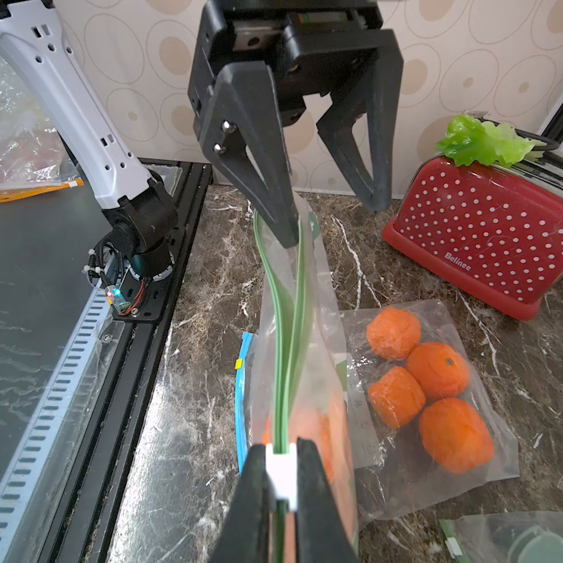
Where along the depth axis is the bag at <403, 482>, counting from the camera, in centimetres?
roughly 37.2 centimetres
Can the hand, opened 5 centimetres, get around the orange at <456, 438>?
nope
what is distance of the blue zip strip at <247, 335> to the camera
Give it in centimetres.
roughly 47.1 centimetres
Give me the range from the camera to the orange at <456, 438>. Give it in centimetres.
roughly 34.6 centimetres
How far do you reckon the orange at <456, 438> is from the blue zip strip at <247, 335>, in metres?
roughly 0.288 metres
